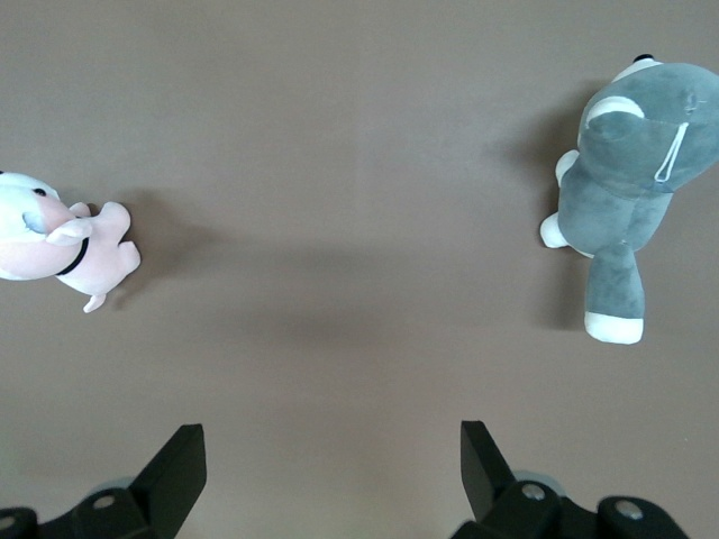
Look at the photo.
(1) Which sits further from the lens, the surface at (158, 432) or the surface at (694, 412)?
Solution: The surface at (158, 432)
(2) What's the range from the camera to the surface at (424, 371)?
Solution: 572 millimetres
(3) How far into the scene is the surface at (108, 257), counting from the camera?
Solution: 541 millimetres
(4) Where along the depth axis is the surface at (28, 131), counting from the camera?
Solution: 576 millimetres
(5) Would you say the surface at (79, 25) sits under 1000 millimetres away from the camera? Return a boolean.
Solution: True
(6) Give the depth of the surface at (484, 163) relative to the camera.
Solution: 514 millimetres
